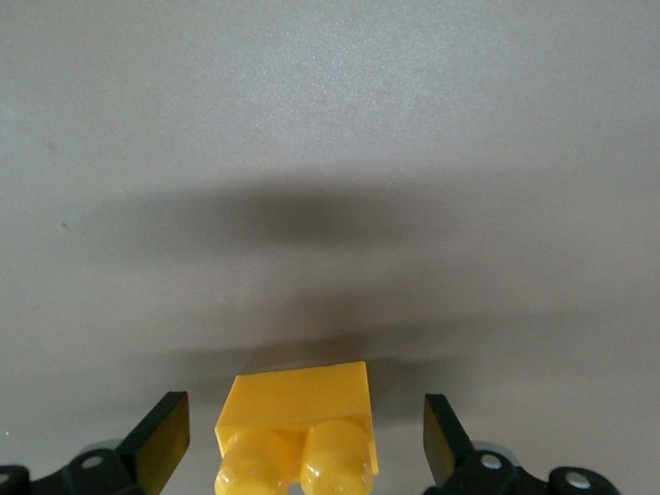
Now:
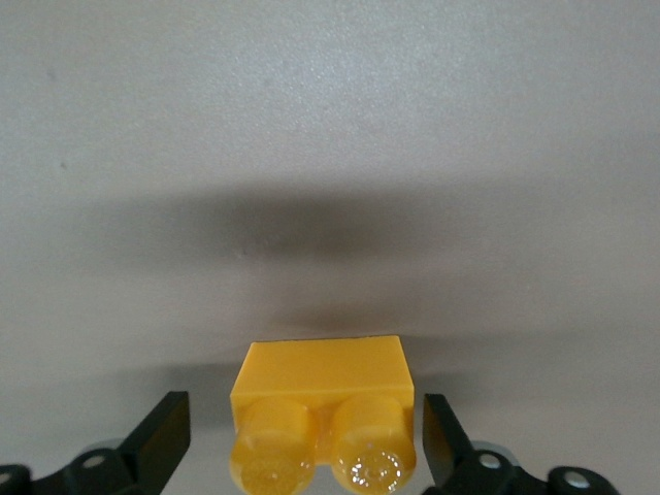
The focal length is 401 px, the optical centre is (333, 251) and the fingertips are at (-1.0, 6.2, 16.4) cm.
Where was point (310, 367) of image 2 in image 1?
[286, 397]
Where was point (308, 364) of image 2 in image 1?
[284, 393]
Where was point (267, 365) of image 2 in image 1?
[248, 397]
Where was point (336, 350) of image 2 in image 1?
[309, 378]
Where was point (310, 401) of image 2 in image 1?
[284, 428]
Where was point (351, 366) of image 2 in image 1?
[320, 394]
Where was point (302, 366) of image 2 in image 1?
[279, 396]
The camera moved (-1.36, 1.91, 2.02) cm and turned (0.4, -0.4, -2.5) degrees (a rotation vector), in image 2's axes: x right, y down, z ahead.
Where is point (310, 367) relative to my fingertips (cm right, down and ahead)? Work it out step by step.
Same point in image 1: (286, 397)
Lens distortion: small
Corrected for the turn = (286, 397) rotated by (-0.4, 0.4, 2.5) degrees = (282, 398)
Parallax in y = 398 − 367 = 31 px
Pixels from centre = 398 − 251 = 147 px
Depth = (focal length × move down − pixels from centre × move ahead) ÷ parallax = (401 × 1.91 − 147 × 2.02) ÷ 31 = (765.91 − 296.94) ÷ 31 = 468.97 ÷ 31 = 15.1 cm
Right of the camera = (x − centre x) × depth ÷ focal length = (310 − 333) × 15.1 ÷ 401 = -0.9 cm
Down from the camera = (y − centre y) × depth ÷ focal length = (367 − 251) × 15.1 ÷ 401 = 4.4 cm
From the fingertips = (right, down, depth) − fingertips = (-0.9, 4.4, 15.1) − (-1.0, 6.2, 16.4) = (0.1, -1.8, -1.3) cm
Would closing now pinch that exact spot? no
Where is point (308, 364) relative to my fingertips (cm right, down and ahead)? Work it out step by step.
Same point in image 1: (284, 393)
Lens distortion: small
Corrected for the turn = (284, 393) rotated by (-0.4, 0.4, 2.5) degrees = (281, 394)
Parallax in y = 394 − 364 = 30 px
Pixels from centre = 394 − 251 = 143 px
Depth = (focal length × move down − pixels from centre × move ahead) ÷ parallax = (401 × 1.91 − 143 × 2.02) ÷ 30 = (765.91 − 288.86) ÷ 30 = 477.05 ÷ 30 = 15.9 cm
Right of the camera = (x − centre x) × depth ÷ focal length = (308 − 333) × 15.9 ÷ 401 = -1.0 cm
Down from the camera = (y − centre y) × depth ÷ focal length = (364 − 251) × 15.9 ÷ 401 = 4.5 cm
From the fingertips = (right, down, depth) − fingertips = (-1.0, 4.5, 15.9) − (-1.0, 6.2, 16.4) = (0.0, -1.7, -0.5) cm
Would closing now pinch that exact spot? maybe
